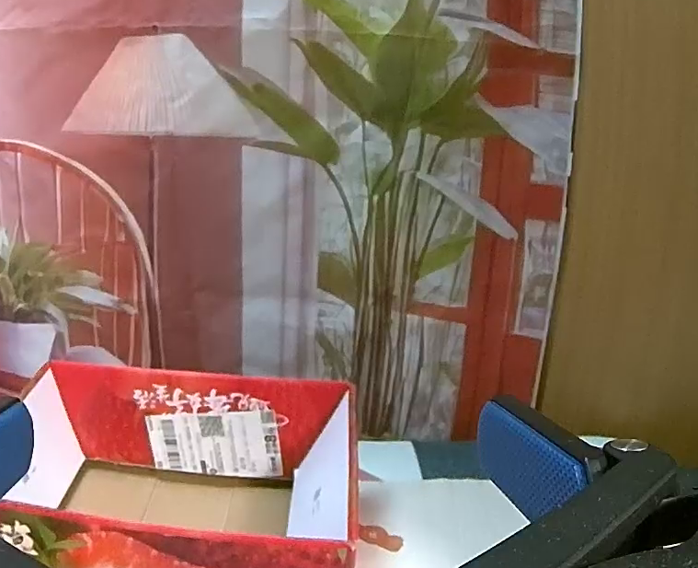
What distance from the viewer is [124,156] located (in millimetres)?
809

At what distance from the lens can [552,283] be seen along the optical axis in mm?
855

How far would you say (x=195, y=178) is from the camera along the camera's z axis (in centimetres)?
81.9

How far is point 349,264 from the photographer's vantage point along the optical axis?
856mm

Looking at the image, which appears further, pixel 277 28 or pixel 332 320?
pixel 332 320

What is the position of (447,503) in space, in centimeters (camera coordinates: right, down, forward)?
(10.6, 22.6, 68.6)

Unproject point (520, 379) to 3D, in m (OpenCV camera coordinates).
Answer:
(0.230, 0.128, 0.898)

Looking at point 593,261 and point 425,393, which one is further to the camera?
point 425,393

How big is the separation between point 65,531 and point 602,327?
26.36 inches

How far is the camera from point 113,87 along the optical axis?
30.66 inches

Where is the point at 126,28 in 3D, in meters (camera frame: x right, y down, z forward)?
(-0.262, -0.306, 0.753)

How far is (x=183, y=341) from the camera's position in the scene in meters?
0.896

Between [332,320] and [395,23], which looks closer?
[395,23]

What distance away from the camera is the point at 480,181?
81.6 cm

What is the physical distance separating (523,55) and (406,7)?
0.149m

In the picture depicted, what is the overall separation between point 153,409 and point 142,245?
0.264 metres

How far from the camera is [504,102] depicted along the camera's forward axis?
0.783 m

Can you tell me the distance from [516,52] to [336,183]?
268 mm

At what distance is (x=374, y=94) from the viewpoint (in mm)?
783

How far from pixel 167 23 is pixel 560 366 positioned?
2.164ft

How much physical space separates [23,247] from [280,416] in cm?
45.0
